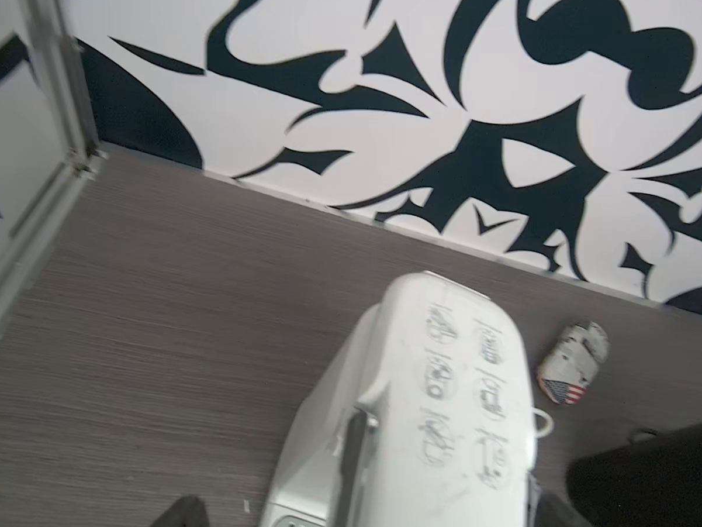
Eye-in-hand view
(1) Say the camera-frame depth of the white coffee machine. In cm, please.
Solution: Depth: 17.4 centimeters.
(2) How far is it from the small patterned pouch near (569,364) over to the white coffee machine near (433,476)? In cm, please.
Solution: About 43.4 centimeters, straight-line.
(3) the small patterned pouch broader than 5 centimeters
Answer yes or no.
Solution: yes
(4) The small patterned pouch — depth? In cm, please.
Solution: 53.0 centimeters or so.
